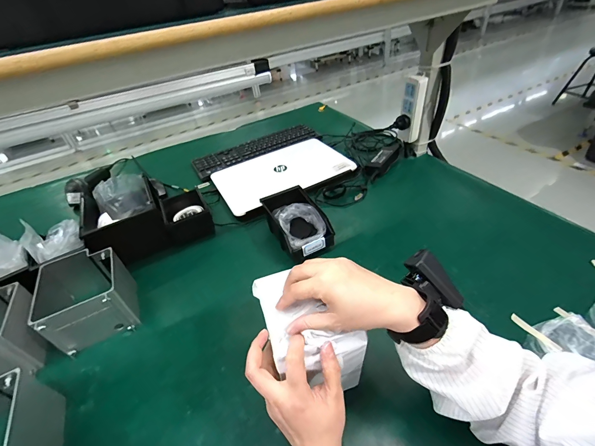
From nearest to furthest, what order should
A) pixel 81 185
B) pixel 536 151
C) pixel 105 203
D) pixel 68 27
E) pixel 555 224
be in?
pixel 68 27 → pixel 555 224 → pixel 105 203 → pixel 81 185 → pixel 536 151

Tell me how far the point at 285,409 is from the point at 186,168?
3.081 feet

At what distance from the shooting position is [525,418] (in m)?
0.307

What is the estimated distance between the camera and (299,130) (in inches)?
42.08

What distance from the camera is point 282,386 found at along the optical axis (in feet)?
1.027

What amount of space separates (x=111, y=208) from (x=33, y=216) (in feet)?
1.605

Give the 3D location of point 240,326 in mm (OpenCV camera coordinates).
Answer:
(-102, 185, 530)

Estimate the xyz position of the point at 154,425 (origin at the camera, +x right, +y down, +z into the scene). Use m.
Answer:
(-0.209, 0.296, 0.434)

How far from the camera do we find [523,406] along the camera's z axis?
311 mm

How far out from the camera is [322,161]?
0.882 meters

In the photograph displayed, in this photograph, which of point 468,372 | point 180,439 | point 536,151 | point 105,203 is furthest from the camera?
point 536,151

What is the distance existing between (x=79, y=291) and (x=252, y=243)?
0.378 meters

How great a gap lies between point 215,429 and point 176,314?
0.723ft

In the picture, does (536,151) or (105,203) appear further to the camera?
(536,151)

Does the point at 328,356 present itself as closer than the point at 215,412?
Yes

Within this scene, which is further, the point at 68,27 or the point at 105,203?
the point at 105,203

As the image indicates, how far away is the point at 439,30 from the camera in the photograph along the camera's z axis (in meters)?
0.646

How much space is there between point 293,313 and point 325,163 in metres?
0.587

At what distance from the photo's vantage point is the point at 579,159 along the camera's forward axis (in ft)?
6.936

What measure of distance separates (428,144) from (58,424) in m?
0.997

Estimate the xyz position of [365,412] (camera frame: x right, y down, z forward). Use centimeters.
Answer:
(9.9, 27.6, 43.3)

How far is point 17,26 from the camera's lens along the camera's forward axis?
0.343 m

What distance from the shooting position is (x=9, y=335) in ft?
1.565
